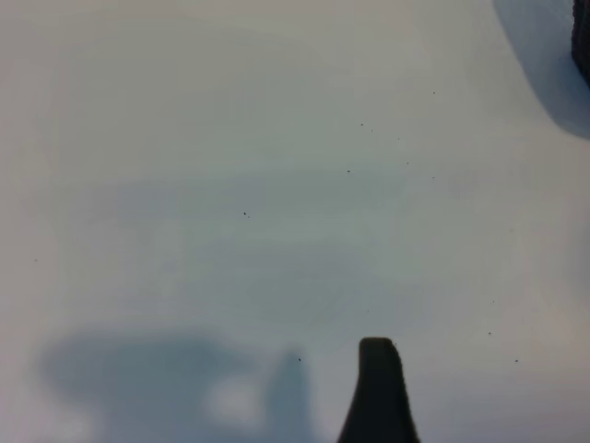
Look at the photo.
The spot at pixel (544, 366): more than 0.4m from the lens or not? Yes or no?
=> No
Distance of the spot at pixel (497, 250) from the lens?
=> 0.310m
Is it the spot at pixel (32, 403) or the spot at pixel (112, 216) that's closer to the camera?
=> The spot at pixel (32, 403)
How far away from the viewer does the spot at pixel (135, 191) sit?
=> 0.328m
